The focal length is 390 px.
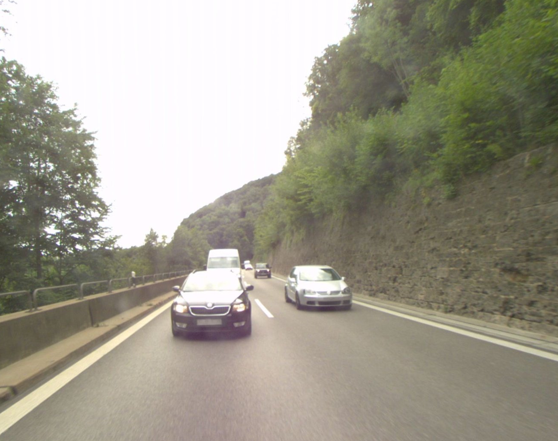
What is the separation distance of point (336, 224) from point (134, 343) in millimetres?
18826

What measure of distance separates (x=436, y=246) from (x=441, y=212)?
3.43 ft

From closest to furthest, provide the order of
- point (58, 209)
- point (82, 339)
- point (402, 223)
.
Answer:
point (82, 339) < point (402, 223) < point (58, 209)

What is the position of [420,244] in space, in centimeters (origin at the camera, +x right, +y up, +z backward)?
(450, -86, -1369)

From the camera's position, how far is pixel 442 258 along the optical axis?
39.8 ft

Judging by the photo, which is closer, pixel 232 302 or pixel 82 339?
pixel 82 339

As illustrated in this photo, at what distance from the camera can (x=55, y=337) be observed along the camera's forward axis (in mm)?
6848

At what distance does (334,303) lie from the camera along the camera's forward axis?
587 inches

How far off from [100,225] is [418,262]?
20.4 meters

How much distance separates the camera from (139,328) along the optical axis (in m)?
9.92

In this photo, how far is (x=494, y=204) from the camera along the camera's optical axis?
1051 cm

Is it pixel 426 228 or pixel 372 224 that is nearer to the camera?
pixel 426 228

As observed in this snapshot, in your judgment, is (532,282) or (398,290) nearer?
(532,282)

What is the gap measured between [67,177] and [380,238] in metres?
22.3

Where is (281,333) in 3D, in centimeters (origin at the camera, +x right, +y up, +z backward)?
(0, -263, -894)

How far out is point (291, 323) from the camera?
408 inches

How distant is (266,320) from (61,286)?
66.4 ft

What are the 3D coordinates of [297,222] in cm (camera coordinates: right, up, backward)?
(148, -35, -3941)

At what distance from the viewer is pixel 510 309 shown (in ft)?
29.5

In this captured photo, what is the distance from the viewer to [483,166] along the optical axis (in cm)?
1133

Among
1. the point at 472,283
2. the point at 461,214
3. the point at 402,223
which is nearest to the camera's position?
the point at 472,283

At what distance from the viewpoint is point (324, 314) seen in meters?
12.0

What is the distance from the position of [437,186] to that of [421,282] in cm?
314
